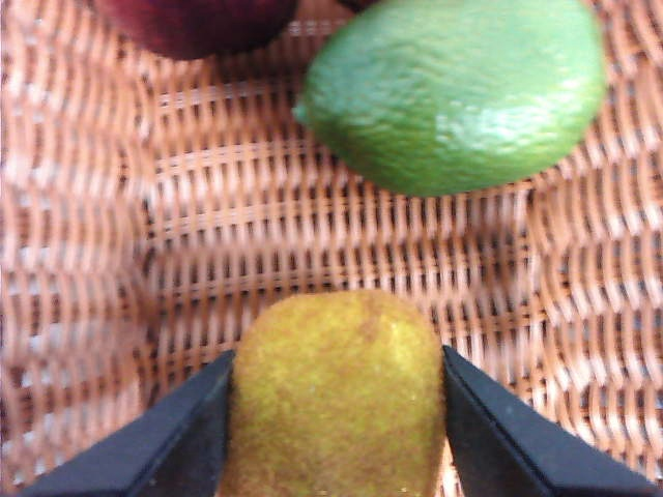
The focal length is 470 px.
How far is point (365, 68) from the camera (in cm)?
12.0
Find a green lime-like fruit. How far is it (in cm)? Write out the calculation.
Position in the image: (456, 94)
Edge pixels: (299, 98), (604, 98)
Span in the image = 604 − 299 = 305 px
True span ≈ 8.1 cm
Depth = focal length × true span / span in the image = 470 × 8.1 / 305 = 12.5 cm
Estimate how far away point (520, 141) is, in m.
0.121
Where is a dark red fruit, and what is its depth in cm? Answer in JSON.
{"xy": [196, 20], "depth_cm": 12.7}
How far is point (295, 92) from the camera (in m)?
0.164
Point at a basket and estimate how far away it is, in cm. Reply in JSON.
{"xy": [124, 260], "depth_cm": 14.5}
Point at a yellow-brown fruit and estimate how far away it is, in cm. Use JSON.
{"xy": [337, 398], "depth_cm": 9.5}
